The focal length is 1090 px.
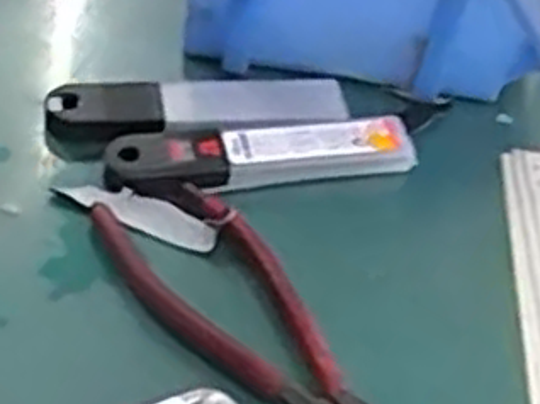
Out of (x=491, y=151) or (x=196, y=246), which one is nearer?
(x=196, y=246)

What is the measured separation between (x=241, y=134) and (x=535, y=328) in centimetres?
13.8

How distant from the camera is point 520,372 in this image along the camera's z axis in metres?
0.416

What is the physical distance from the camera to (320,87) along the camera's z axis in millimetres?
489

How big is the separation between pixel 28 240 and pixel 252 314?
0.303 ft

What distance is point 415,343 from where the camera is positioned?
0.417m

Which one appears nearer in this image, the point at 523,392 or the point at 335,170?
the point at 523,392

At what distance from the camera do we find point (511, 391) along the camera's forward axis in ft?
1.339

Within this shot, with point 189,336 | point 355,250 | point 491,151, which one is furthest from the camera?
point 491,151

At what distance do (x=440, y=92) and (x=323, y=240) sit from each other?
0.351 ft

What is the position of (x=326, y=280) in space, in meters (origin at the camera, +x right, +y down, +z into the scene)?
(0.022, 0.030, 0.425)

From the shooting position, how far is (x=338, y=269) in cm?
43.0

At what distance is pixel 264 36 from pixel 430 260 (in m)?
0.124

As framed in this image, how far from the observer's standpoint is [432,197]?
18.49 inches

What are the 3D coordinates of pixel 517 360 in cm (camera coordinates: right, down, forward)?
(9.2, 5.9, 41.9)

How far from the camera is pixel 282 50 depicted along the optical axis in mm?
490

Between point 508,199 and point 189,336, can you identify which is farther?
point 508,199

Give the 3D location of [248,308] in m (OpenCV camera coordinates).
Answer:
(-0.008, 0.039, 0.410)

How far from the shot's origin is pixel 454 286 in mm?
438

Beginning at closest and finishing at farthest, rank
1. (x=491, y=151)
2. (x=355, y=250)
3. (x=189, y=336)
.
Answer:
1. (x=189, y=336)
2. (x=355, y=250)
3. (x=491, y=151)

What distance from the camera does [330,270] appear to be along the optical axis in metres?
0.428

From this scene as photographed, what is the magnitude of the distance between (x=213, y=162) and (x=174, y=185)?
2.0cm

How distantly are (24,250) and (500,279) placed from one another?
0.187 metres
